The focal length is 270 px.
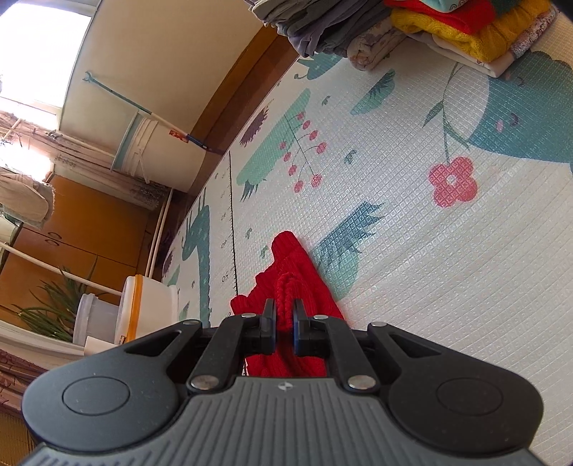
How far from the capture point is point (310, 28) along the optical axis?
1.049ft

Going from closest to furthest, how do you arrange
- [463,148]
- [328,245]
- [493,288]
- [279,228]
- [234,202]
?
1. [493,288]
2. [463,148]
3. [328,245]
4. [279,228]
5. [234,202]

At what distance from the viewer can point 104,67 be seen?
1.00 meters

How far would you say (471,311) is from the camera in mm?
177

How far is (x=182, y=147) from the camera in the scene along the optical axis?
48.75 inches

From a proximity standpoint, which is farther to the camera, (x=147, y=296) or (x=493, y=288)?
(x=147, y=296)

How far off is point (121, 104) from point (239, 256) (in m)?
1.35

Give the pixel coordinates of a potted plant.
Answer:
[54, 308]

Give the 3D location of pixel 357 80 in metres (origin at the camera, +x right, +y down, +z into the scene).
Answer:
(0.134, -0.290, 0.404)

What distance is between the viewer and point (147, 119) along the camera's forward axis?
1.14 metres

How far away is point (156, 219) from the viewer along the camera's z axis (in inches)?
71.49

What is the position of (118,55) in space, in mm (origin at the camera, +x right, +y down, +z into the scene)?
(-899, -1017, 971)

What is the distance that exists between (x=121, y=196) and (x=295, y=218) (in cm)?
174.5

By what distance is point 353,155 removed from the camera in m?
0.36

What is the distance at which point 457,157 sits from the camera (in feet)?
0.73

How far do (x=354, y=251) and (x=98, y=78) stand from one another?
5.420 ft

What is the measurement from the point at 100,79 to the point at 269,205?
1.43m

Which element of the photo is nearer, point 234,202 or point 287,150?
point 287,150

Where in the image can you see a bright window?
(39, 50)
